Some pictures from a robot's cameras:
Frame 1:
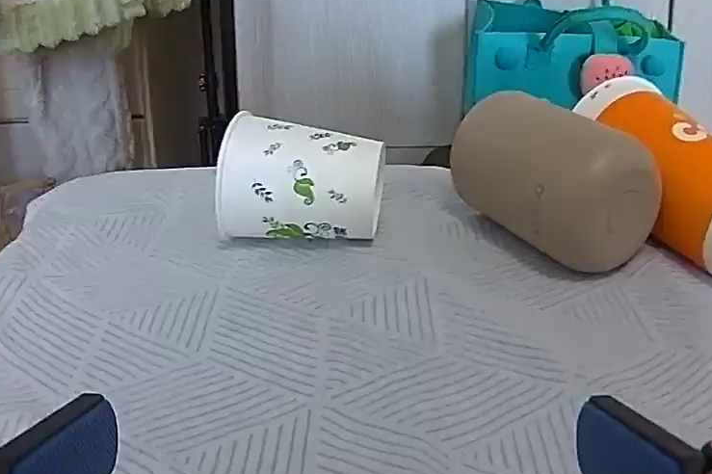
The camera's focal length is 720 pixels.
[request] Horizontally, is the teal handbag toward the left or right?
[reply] right
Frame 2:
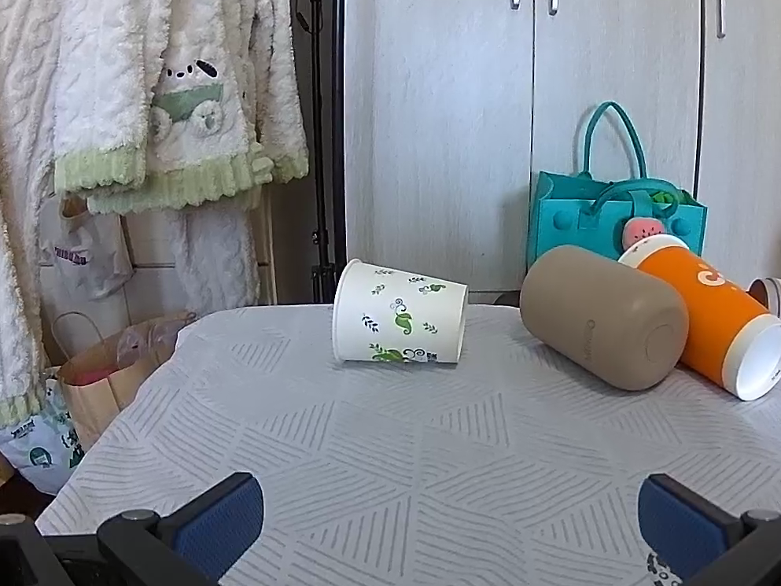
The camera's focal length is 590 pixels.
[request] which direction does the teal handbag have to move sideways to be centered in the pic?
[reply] left
